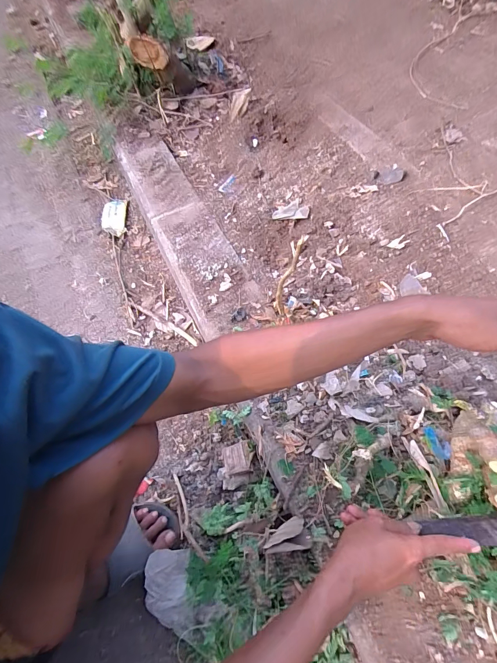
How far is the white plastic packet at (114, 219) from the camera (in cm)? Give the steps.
Edge pixels: (117, 200), (117, 238)
True span: about 11.8 cm
Span in the image = 238 - 200 = 38 px
Focal length: about 340 px
Distance from the camera = focal length * true span / span in the image = 340 * 11.8 / 38 = 105.6 cm
